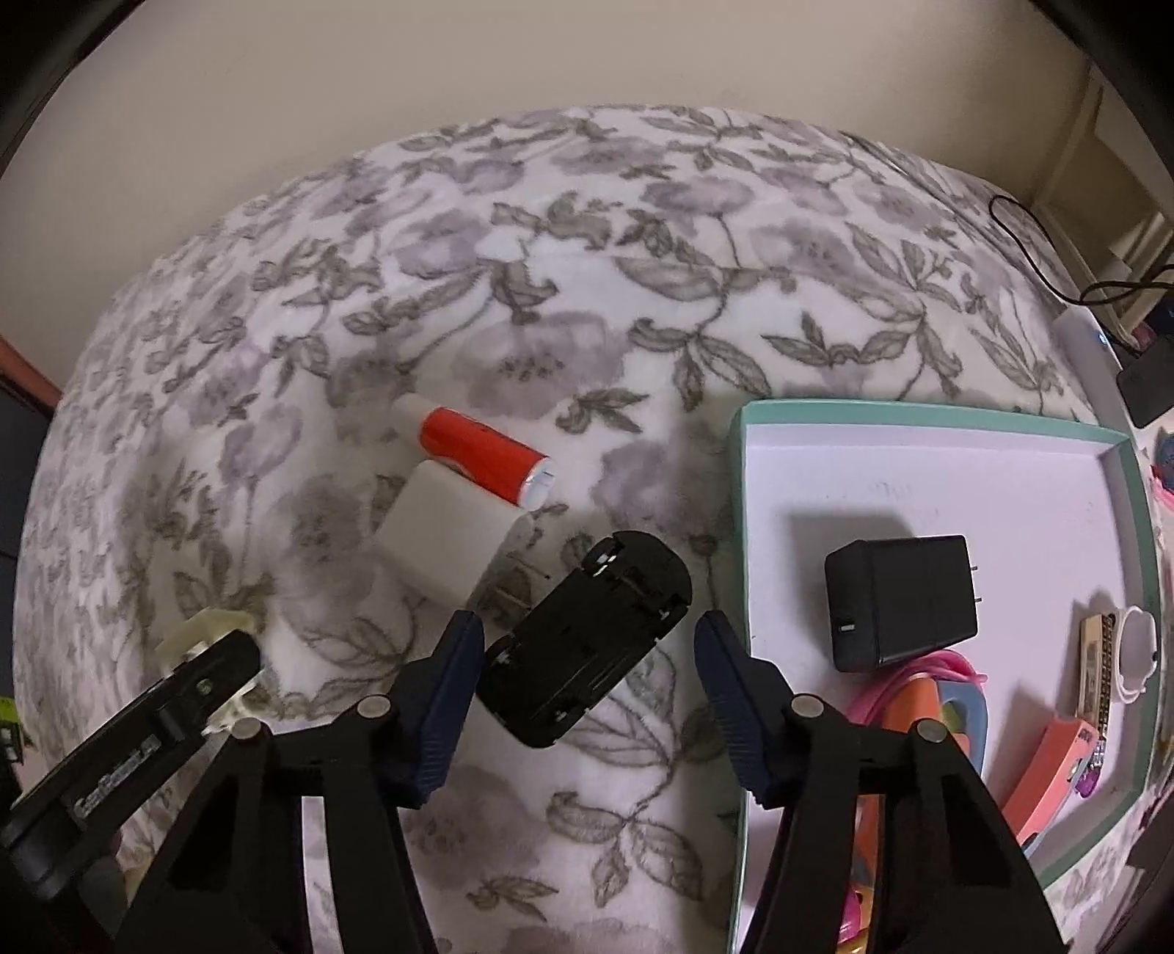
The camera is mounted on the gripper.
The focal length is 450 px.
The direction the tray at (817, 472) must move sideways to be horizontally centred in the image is left.
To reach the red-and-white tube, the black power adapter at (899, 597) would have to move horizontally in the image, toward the left.
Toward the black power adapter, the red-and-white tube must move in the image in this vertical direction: down.
